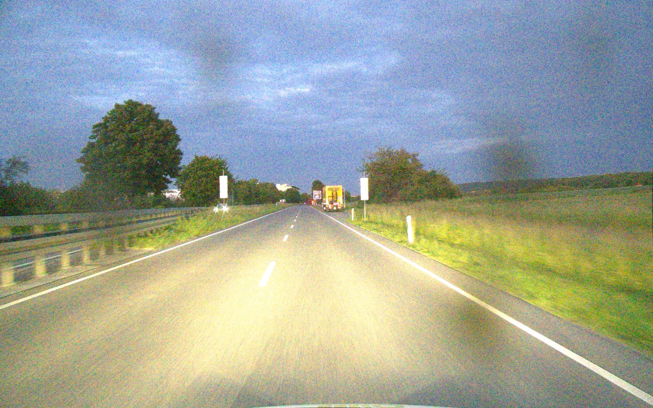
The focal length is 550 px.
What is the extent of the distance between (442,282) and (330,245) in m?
9.29

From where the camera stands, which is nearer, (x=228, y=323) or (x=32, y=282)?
(x=228, y=323)

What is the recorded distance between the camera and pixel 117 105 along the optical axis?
66.4m

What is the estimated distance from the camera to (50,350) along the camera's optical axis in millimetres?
5694

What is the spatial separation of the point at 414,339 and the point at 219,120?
39.1 m

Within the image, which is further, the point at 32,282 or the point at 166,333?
the point at 32,282

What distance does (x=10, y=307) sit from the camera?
7983mm

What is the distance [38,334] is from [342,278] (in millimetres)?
5993

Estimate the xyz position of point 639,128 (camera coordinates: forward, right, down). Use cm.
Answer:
(554, 310, -69)

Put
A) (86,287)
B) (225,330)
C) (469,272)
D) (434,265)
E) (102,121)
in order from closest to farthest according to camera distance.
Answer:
(225,330) → (86,287) → (469,272) → (434,265) → (102,121)

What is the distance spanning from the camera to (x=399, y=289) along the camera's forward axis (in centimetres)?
987

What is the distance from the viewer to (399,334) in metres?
6.55

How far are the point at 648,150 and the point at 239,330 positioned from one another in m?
4.90

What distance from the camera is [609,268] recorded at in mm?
10845

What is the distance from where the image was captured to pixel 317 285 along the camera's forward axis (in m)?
10.3

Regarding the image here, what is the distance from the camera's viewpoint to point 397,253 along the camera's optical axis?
16699 mm

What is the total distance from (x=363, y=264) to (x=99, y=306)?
715cm

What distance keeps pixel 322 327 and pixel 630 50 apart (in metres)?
4.51

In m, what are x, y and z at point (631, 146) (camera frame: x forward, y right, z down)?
(5.70, 3.11, -0.54)

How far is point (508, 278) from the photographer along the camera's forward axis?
1118 cm

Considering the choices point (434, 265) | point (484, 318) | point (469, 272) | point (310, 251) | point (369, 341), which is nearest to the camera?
point (369, 341)

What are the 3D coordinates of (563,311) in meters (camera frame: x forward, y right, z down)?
(7.78, 3.28, 1.50)

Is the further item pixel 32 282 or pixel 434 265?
pixel 434 265
